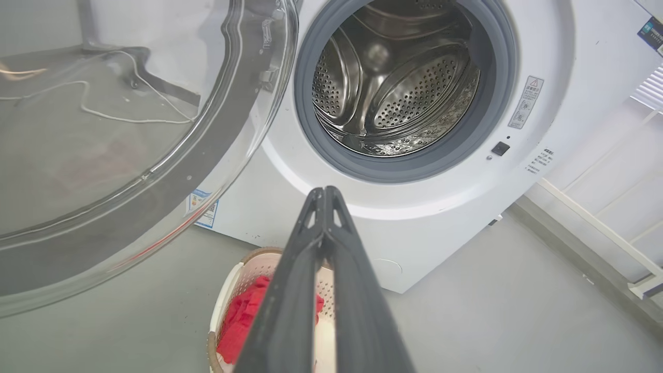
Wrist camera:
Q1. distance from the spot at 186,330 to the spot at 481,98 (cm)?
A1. 67.2

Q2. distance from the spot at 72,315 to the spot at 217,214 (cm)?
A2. 29.4

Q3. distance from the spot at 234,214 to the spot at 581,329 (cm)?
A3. 138.0

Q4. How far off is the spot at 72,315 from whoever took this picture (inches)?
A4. 16.4

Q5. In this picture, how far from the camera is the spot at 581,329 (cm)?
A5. 95.2

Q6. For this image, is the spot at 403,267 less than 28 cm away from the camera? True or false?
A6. false

